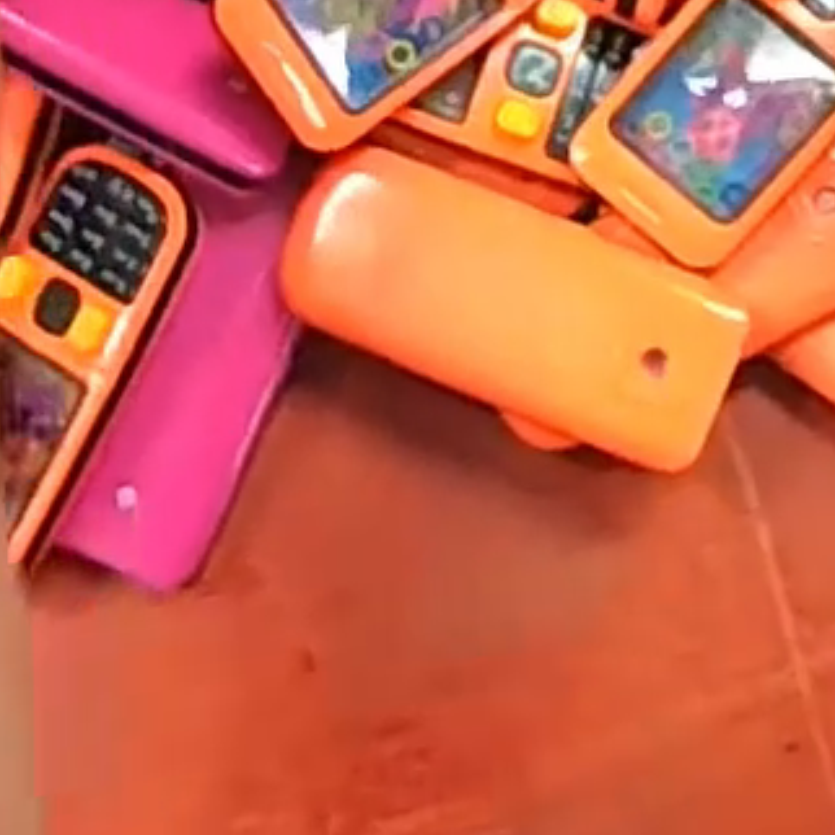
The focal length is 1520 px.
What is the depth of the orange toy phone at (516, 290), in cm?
34.1
